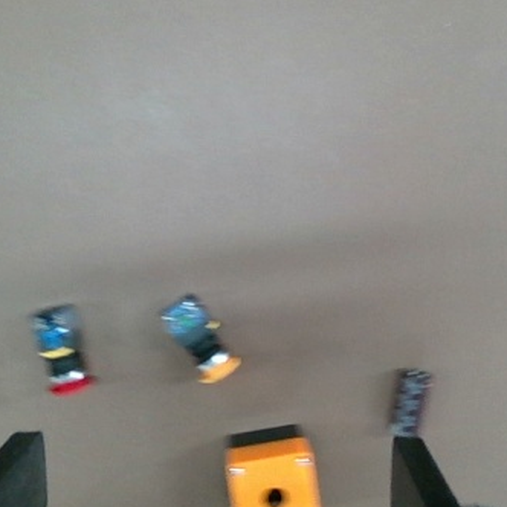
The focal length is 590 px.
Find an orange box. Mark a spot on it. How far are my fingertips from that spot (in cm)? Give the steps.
Where the fingertips would meet: at (224, 451), depth ≈ 16.4 cm
Orange box: at (271, 469), depth ≈ 52.9 cm
Forward = object depth − fingertip depth = 52.9 − 16.4 = 36.5 cm
Right of the fingertips ≈ 1.8 cm
Down from the fingertips ≈ 15.0 cm
Total distance = √(forward² + right² + down²) = √(36.5² + 1.8² + 15.0²) = 39.5 cm
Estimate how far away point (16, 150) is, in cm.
53.6
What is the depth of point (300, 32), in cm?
54.7
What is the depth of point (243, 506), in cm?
53.1
